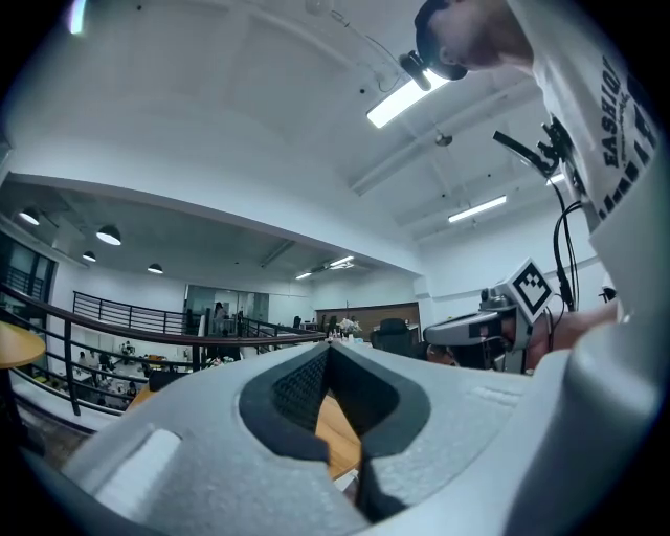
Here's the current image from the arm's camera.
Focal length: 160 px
Tell me which of the spot at pixel column 371, row 144 and the spot at pixel column 402, row 200 is more distant from the lens.

Probably the spot at pixel column 402, row 200.

I need to know: is the spot at pixel column 341, row 249 over 4 metres from the camera? Return a boolean.

false

Is it the spot at pixel column 397, row 186 or the spot at pixel column 249, row 141 that's farther from the camera?

The spot at pixel column 397, row 186, it's more distant.

I need to know which of the spot at pixel column 219, row 140 and the spot at pixel column 387, row 250 is farther from the camera.

The spot at pixel column 387, row 250 is farther.

